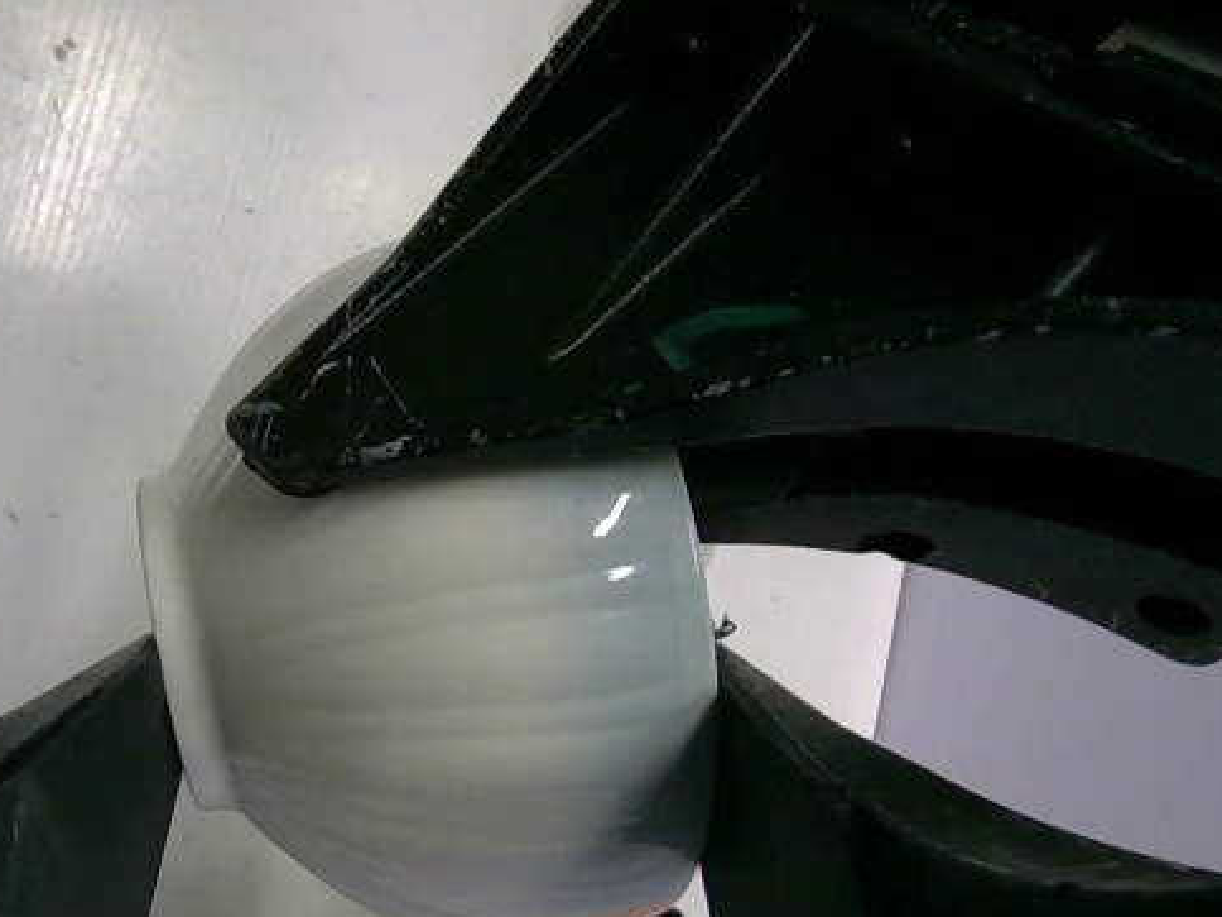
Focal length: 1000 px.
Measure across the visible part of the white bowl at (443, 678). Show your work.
Physical span ≈ 8.9 cm
Opposite edges: (185, 449), (705, 824)
Apparent span = √((705 - 185)² + (824 - 449)²) = 641 px
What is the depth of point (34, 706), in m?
0.11
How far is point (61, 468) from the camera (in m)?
0.35
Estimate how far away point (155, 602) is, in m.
0.14
